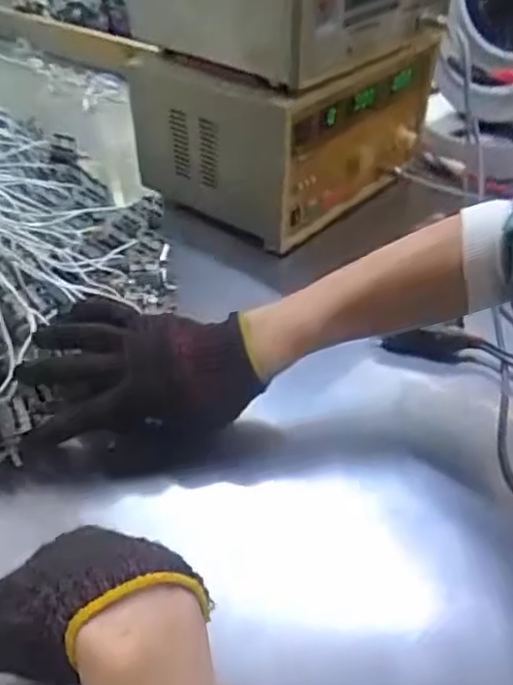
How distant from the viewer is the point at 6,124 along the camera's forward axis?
91.5 cm

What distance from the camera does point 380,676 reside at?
0.681m

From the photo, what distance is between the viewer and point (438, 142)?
0.913m

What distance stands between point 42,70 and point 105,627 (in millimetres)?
1286

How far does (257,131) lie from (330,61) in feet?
0.329

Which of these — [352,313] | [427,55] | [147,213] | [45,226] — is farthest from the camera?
[427,55]

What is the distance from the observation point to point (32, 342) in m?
0.523

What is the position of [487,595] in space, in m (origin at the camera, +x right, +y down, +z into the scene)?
(0.249, 0.281, 0.686)

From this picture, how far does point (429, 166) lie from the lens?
3.049ft

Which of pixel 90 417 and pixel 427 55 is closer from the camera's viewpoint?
pixel 90 417

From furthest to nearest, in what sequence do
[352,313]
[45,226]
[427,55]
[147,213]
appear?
[427,55], [147,213], [45,226], [352,313]

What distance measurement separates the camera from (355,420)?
602 mm

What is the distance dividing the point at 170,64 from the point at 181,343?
0.423m

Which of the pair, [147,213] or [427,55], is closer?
[147,213]

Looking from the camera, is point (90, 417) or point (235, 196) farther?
point (235, 196)

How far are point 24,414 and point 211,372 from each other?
15.7 centimetres

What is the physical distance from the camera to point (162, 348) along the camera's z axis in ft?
1.647

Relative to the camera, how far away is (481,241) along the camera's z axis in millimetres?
479

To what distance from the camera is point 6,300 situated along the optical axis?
0.596 m

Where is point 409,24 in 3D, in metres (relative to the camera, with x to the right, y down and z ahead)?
(0.171, -0.362, 0.773)

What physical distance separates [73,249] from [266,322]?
27.3cm

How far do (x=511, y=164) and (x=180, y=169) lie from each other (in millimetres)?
476

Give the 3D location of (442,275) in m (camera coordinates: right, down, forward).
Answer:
(0.137, -0.047, 0.490)
